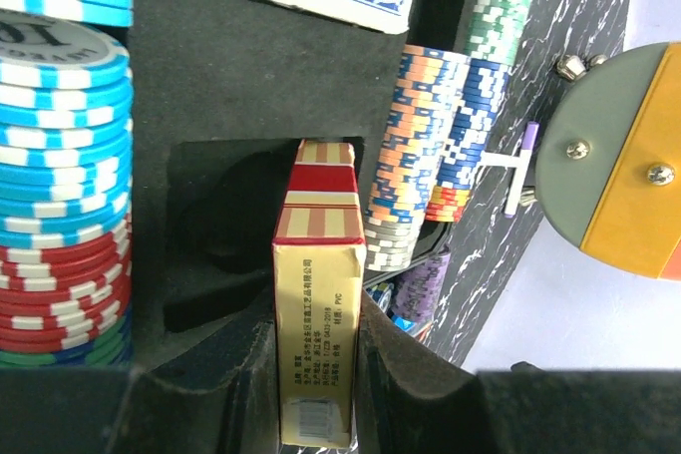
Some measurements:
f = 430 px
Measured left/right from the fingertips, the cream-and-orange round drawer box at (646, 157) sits 12.7 inches right.
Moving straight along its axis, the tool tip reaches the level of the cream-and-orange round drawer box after 10.0 inches.
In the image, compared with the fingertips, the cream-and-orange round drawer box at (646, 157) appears higher.
